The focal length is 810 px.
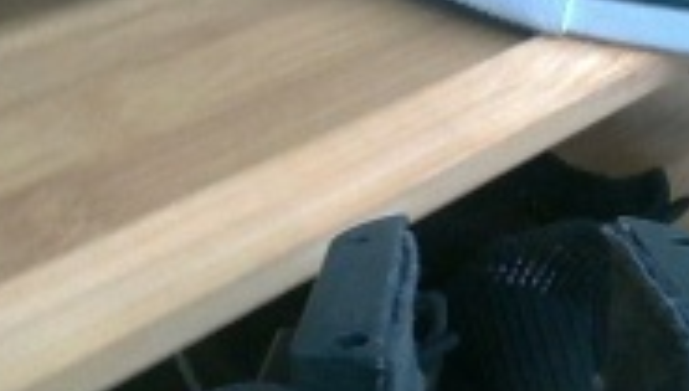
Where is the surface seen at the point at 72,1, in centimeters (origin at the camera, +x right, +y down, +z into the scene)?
(-5.8, -4.1, 18.7)

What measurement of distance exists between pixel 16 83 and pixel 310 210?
69 mm

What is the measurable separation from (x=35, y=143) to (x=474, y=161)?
0.079 metres

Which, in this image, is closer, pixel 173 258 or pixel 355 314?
pixel 355 314

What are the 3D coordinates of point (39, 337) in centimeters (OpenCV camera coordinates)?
(-4.3, 2.0, 11.8)

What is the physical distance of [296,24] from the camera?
0.180 meters

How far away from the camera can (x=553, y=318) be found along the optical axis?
246 mm

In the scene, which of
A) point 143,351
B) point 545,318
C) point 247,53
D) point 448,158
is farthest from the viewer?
point 545,318

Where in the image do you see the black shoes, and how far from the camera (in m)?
[541,355], 0.250 m

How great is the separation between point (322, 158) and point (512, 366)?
0.453ft

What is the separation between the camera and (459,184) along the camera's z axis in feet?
0.481

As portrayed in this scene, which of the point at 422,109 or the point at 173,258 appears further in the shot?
the point at 422,109

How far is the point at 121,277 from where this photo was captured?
0.125 metres

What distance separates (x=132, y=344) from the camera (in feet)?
0.392

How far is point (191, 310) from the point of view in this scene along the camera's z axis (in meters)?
0.123

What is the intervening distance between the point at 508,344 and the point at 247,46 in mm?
131

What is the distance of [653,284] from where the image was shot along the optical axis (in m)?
0.086

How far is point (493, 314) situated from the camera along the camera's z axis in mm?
250
